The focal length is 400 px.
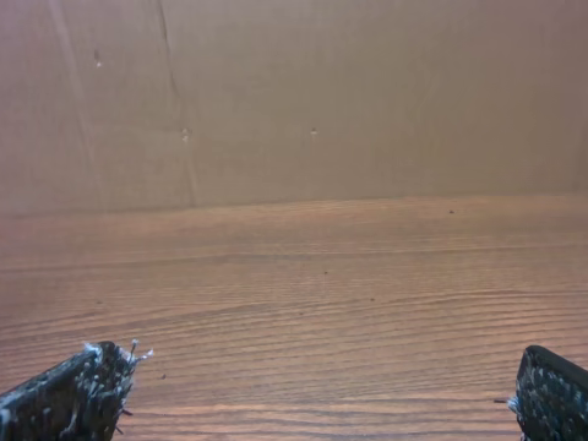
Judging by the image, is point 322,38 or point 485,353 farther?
point 322,38

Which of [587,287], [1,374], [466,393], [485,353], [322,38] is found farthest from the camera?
[322,38]

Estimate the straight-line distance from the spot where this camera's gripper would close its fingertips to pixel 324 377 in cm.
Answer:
24.1

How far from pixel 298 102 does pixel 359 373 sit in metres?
0.393

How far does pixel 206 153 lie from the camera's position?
61.4 centimetres

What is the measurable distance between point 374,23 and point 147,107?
13.37 inches

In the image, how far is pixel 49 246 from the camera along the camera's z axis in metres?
0.561

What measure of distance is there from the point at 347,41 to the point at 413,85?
0.369 feet

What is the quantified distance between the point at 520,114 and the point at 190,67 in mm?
483

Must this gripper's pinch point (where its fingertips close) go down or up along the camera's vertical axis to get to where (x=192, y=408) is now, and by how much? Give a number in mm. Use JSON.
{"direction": "down", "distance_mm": 107}

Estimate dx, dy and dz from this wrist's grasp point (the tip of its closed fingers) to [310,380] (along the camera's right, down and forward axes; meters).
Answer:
(0.006, 0.093, 0.221)

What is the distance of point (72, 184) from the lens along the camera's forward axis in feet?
2.116

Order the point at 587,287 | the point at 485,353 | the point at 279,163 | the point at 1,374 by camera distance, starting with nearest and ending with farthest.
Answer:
the point at 485,353, the point at 1,374, the point at 587,287, the point at 279,163

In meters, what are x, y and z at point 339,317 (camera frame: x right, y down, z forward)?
(0.045, 0.094, 0.380)

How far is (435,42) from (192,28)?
12.96 inches

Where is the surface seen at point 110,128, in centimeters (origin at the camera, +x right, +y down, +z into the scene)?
(-26.8, -13.6, 60.5)

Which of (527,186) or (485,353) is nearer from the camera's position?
(485,353)

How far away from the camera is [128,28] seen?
54.5cm

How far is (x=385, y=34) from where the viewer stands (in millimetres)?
529

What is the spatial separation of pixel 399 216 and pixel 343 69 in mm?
222

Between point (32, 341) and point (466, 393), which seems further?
point (32, 341)

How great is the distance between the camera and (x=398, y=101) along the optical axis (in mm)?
566

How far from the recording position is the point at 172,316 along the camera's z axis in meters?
0.404

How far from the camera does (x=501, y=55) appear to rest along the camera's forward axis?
0.530 metres

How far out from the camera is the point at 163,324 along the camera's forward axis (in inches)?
15.57

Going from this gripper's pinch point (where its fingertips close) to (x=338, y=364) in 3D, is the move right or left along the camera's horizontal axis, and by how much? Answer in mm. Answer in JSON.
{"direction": "right", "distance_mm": 30}

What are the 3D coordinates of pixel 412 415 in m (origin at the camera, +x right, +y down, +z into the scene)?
(0.085, 0.140, 0.278)
